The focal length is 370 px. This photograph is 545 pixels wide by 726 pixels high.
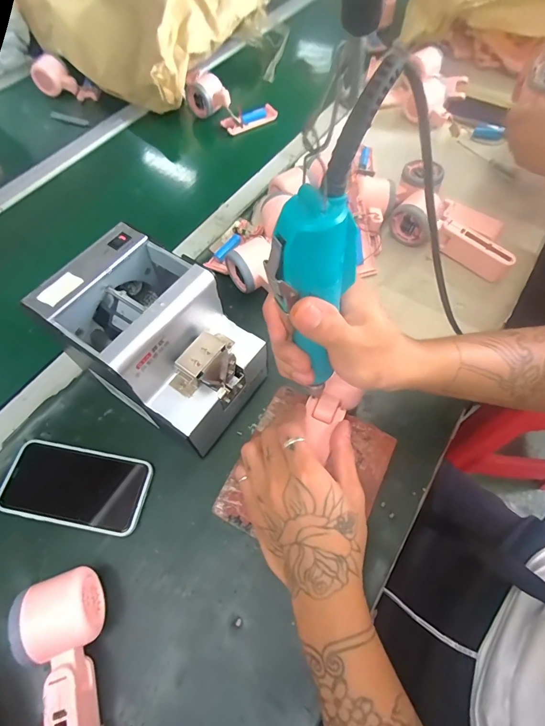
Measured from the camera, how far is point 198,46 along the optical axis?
714 millimetres

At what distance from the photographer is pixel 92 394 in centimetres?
43.2

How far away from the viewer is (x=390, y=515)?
1.211 feet

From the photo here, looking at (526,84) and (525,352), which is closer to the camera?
(525,352)

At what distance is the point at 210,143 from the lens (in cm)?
73.5

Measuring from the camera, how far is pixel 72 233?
757 mm

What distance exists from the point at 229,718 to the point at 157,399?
0.268 m

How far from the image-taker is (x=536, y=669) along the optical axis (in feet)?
1.159

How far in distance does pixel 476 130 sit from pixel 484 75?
0.202 m

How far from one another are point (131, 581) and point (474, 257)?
550mm

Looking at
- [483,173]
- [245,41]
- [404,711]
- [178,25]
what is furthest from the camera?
[245,41]

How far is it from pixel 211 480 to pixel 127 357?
16.5 centimetres

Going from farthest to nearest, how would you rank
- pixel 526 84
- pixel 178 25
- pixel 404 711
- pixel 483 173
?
pixel 178 25, pixel 483 173, pixel 526 84, pixel 404 711

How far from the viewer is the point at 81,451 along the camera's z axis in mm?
397

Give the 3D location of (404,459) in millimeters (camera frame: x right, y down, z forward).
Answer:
(140, 102, 392)

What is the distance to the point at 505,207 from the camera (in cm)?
57.8

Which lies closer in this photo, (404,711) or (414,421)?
(404,711)

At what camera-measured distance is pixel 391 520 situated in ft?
1.205

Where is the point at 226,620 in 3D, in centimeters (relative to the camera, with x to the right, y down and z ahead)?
(-4.2, 23.4, 33.5)

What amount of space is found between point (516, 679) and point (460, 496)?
20.3 cm

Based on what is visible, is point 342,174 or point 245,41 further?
point 245,41

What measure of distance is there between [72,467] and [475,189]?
2.296ft

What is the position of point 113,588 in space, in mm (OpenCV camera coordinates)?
(-148, 209, 343)
